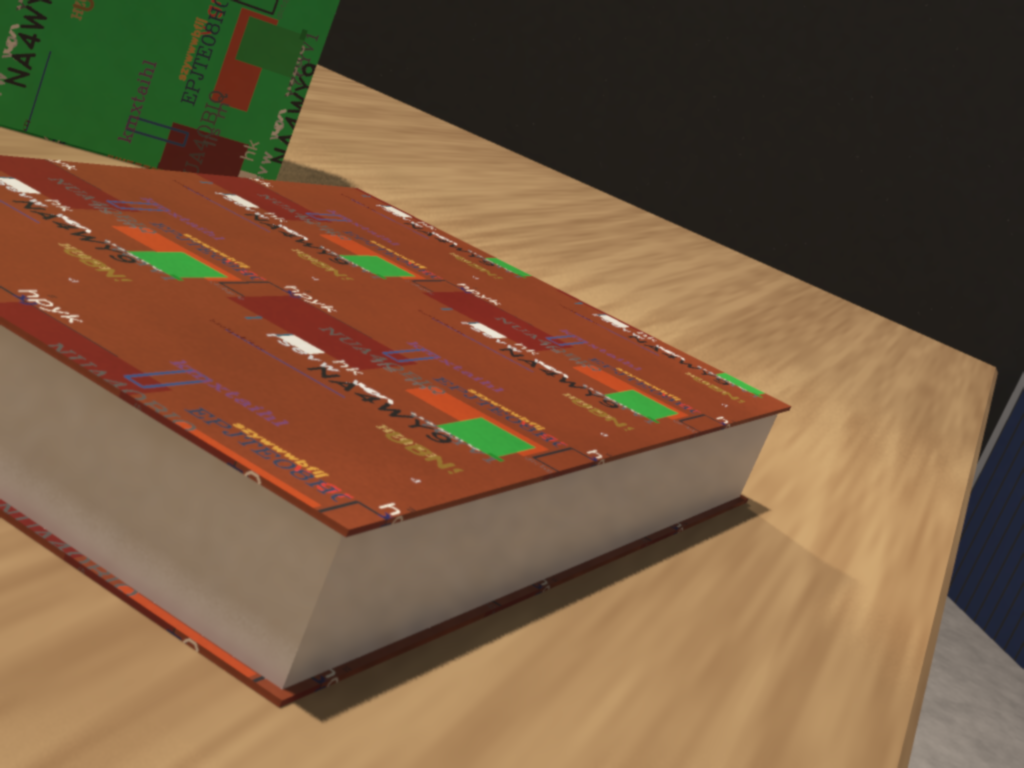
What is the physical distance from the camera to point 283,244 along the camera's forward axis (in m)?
0.284

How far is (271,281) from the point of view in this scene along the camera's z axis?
0.839 ft

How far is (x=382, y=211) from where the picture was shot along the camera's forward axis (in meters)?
0.353

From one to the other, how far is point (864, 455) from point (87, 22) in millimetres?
236

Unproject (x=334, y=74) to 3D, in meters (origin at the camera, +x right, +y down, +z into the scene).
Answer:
(-0.092, -0.160, 0.787)

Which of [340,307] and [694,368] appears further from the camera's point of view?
[694,368]

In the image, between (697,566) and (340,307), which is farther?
(697,566)

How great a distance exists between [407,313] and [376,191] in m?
0.249

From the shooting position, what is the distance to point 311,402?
205 millimetres

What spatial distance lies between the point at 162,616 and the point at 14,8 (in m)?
0.246

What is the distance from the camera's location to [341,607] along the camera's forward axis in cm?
18.0

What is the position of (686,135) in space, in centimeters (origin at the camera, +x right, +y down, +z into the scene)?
(8.5, -12.1, 74.1)

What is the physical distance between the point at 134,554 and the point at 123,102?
0.242 meters

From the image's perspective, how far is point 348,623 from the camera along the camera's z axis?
0.604 ft

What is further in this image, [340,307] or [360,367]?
[340,307]

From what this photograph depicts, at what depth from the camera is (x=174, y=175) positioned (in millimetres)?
303

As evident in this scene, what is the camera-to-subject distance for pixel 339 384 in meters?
0.217
